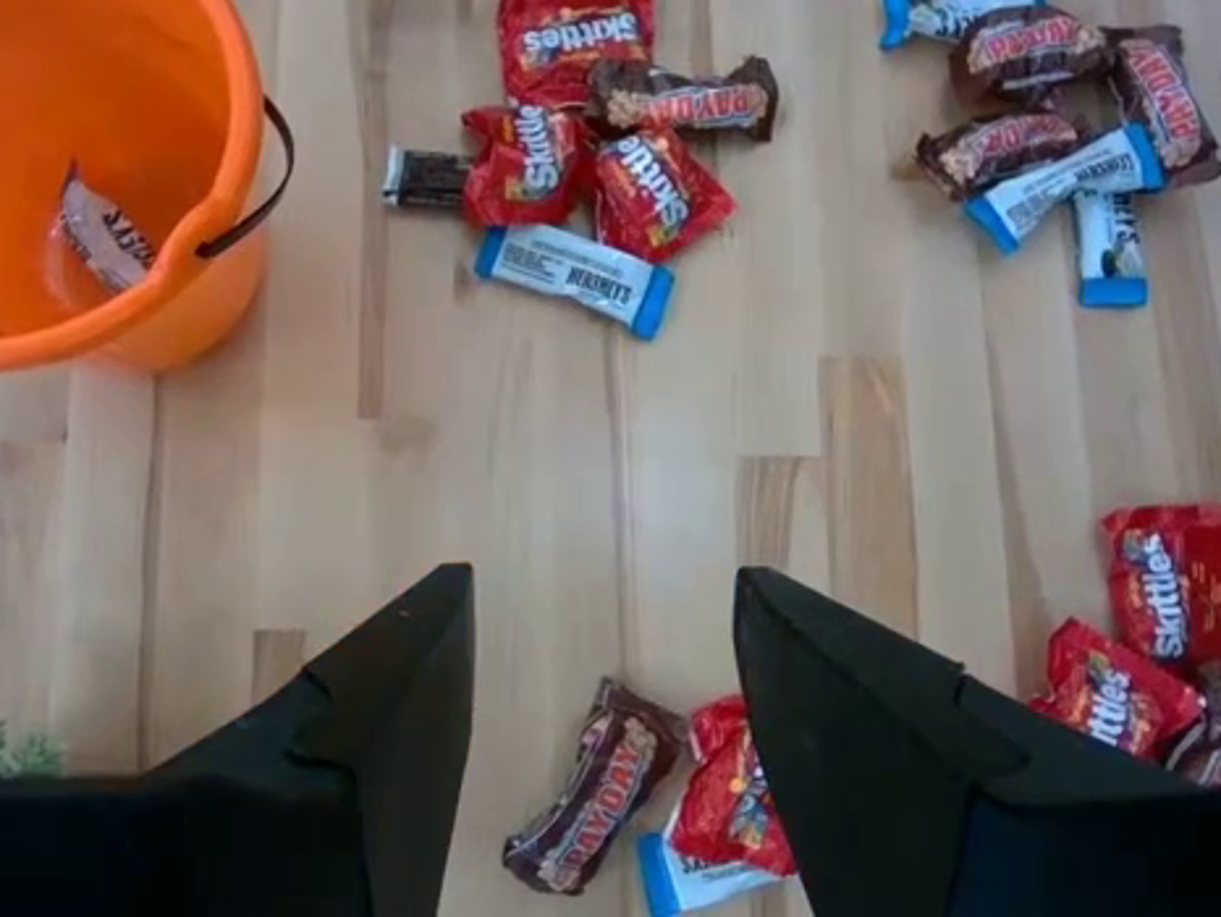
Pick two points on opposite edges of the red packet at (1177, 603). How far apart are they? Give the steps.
Physical size ≈ 7.6 cm
Endpoints: (1169, 507), (1183, 669)
Size in the image = √((1183 − 1169)² + (669 − 507)²) = 163 px
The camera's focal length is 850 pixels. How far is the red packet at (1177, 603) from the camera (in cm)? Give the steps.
Depth = focal length × physical size ÷ size in the image = 850 × 7.6 ÷ 163 = 39.6 cm
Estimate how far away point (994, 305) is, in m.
0.42
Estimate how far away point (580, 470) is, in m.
0.40
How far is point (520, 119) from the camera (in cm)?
39.7
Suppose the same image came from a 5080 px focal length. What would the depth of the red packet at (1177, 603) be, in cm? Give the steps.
Depth = focal length × physical size ÷ size in the image = 5080 × 7.6 ÷ 163 = 236.9 cm
